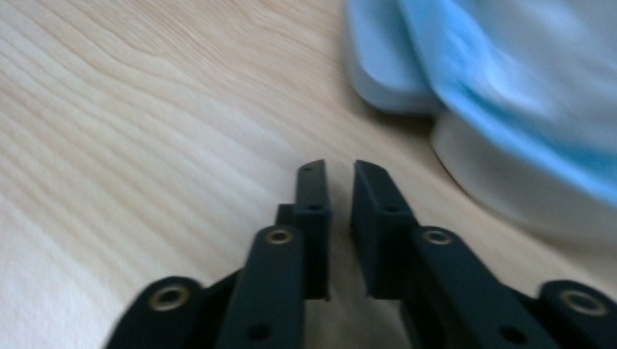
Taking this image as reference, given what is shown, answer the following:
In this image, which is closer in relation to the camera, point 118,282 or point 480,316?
point 480,316

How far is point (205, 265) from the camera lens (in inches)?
3.94

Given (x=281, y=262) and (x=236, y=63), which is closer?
(x=281, y=262)

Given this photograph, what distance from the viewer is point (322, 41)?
15.9 cm

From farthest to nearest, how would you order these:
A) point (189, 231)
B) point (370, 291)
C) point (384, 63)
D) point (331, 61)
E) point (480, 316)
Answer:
point (331, 61) → point (384, 63) → point (189, 231) → point (370, 291) → point (480, 316)

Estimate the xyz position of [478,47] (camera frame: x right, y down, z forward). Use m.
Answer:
(0.060, -0.045, 0.110)

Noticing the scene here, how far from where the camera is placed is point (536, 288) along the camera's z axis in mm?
108

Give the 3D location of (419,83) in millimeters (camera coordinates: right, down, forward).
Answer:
(43, -35, 122)

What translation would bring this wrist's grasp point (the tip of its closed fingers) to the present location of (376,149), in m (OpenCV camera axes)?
(0.019, -0.017, 0.018)

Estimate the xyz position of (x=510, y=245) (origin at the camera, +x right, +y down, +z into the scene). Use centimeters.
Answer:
(7.5, 2.6, 11.6)

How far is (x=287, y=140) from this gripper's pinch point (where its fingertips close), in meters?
0.03

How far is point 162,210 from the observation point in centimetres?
10.7

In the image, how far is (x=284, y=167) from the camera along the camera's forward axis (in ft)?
0.40

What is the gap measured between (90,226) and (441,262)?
104mm

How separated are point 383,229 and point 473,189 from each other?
0.07 metres

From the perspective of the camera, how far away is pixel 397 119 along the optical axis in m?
0.14

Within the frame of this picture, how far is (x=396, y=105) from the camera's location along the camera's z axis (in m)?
0.13

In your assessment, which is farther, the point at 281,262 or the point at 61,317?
the point at 61,317

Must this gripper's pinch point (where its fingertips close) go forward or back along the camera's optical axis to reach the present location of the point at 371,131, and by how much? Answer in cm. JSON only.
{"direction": "forward", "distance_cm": 2.2}

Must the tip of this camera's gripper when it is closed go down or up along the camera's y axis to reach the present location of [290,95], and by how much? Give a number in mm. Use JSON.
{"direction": "up", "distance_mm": 41}

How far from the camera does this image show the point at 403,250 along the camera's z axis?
0.242 ft

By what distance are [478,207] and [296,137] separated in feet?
0.25

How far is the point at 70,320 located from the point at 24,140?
0.07 meters

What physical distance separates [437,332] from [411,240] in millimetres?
18

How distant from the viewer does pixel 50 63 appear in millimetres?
132

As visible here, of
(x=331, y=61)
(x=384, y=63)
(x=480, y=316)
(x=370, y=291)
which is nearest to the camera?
(x=480, y=316)
